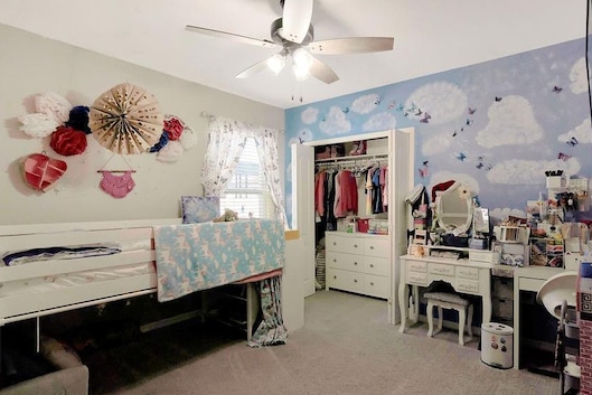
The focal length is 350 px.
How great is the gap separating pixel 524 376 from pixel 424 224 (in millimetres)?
1514

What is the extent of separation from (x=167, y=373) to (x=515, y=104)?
3.56 m

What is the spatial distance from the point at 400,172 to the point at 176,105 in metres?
2.36

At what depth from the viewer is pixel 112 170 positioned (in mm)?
3136

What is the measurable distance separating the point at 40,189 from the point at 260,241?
169cm

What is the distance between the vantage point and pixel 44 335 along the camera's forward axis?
2.64 m

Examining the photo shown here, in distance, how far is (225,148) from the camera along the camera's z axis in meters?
3.96

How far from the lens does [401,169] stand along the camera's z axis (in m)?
3.49

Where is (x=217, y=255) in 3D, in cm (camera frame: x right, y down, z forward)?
(-58, 44, 263)

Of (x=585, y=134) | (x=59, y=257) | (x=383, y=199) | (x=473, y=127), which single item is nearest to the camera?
(x=59, y=257)

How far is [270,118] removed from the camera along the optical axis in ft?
15.1

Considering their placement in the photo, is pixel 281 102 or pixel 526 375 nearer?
pixel 526 375

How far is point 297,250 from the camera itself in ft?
10.9

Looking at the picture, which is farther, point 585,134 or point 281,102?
point 281,102

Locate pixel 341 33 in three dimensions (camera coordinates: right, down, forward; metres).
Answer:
(0.36, -1.25, 2.66)

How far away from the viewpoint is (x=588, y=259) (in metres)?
2.23

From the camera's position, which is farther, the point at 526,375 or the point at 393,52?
the point at 393,52

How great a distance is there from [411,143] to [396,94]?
570 mm

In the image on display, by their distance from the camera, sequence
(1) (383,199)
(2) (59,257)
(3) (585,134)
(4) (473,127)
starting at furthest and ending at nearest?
(1) (383,199) > (4) (473,127) > (3) (585,134) > (2) (59,257)

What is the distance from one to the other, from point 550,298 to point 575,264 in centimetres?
96

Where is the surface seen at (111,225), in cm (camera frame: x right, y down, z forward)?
(-154, 24, 301)

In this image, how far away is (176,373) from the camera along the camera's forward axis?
2.54 metres

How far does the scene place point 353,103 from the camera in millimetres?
4088
